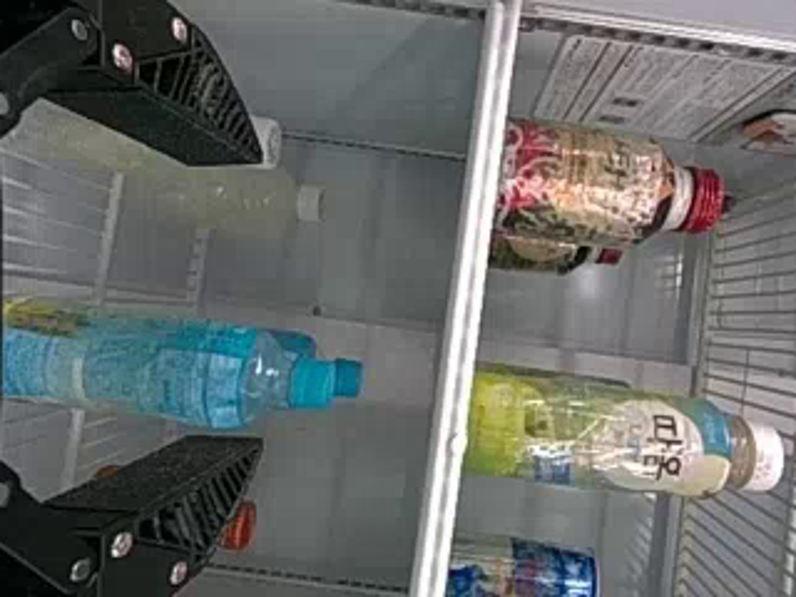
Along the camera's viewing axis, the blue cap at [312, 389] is thirty-two centimetres out.
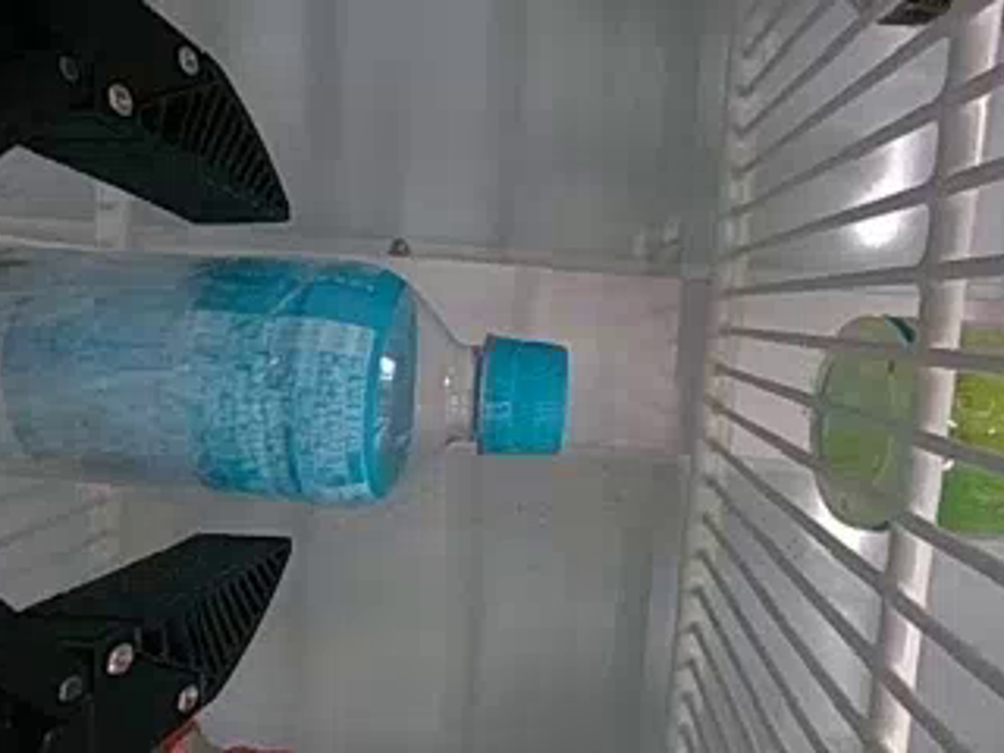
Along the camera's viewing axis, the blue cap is seventeen centimetres out.
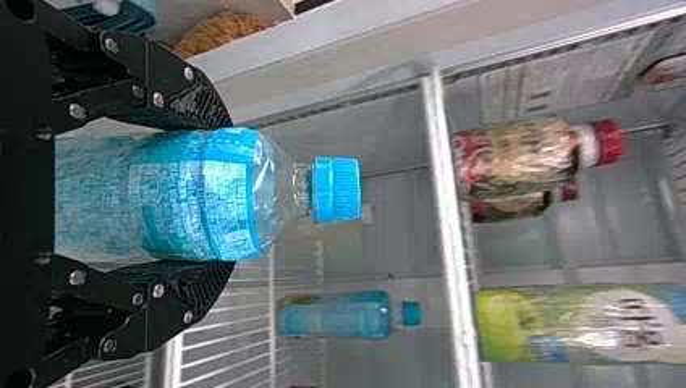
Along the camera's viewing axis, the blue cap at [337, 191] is seventeen centimetres out.
